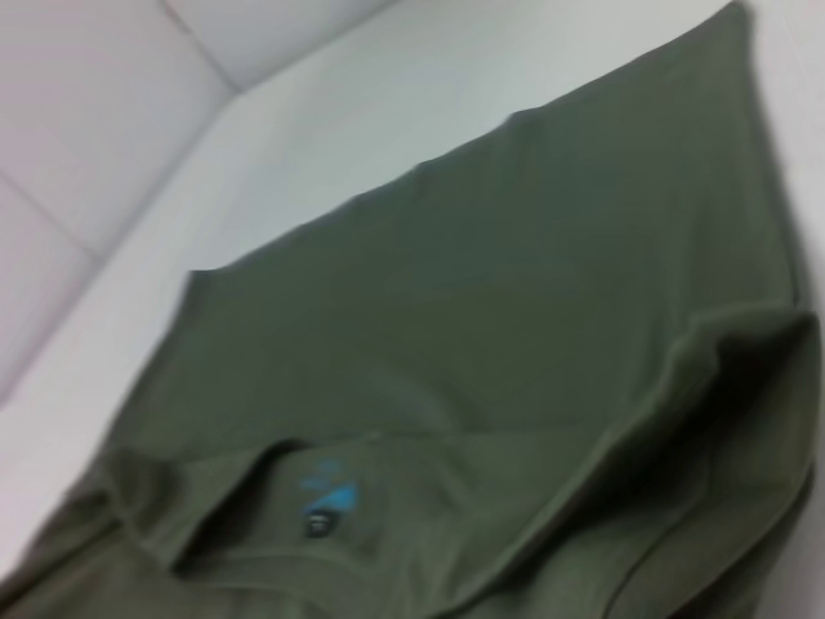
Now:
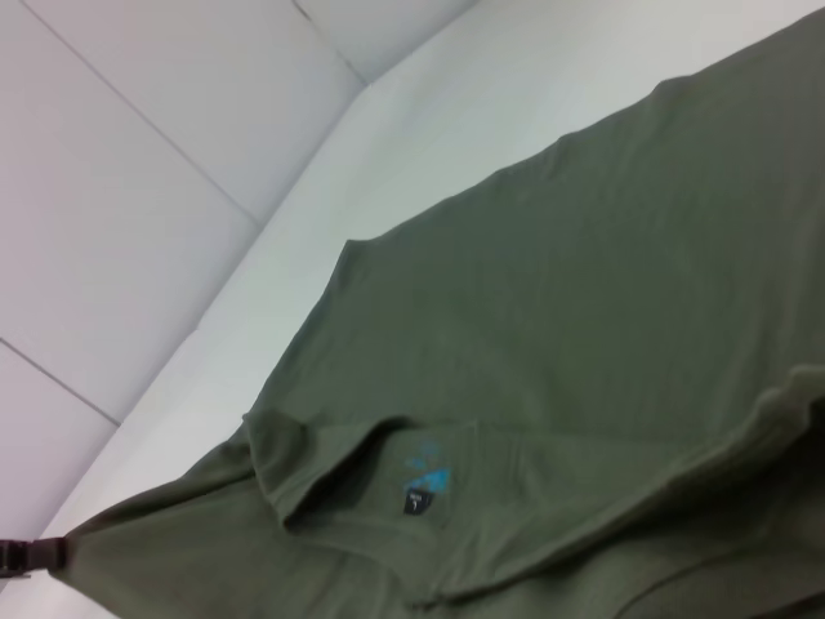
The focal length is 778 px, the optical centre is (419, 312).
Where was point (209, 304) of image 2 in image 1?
[27, 362]
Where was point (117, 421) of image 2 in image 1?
out of view
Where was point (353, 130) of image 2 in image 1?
[220, 155]
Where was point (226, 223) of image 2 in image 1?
[55, 260]
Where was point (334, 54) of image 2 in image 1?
[203, 55]
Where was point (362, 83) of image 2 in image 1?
[236, 90]
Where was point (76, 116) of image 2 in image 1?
out of view
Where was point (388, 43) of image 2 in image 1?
[267, 49]
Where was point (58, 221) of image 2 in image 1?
out of view
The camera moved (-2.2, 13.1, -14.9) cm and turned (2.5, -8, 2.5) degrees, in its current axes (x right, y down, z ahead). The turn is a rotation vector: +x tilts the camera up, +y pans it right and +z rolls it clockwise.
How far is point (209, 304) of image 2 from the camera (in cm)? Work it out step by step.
In image 1: (27, 362)
Lens distortion: small
Without the rotation = (27, 362) rotated by (-2.5, 8, -2.5) degrees = (157, 406)
Parallax in y = 406 − 304 = 102 px
Pixels from centre = 406 − 312 = 94 px
Depth = (focal length × move down − pixels from centre × move ahead) / parallax = (778 × 13.1 − 94 × (-14.9)) / 102 = (10191.8 − (-1400.6)) / 102 = 11592.4 / 102 = 113.7 cm
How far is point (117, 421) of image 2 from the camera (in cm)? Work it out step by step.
In image 1: out of view, so can't triangulate
Depth by eye ≈ 103.2 cm
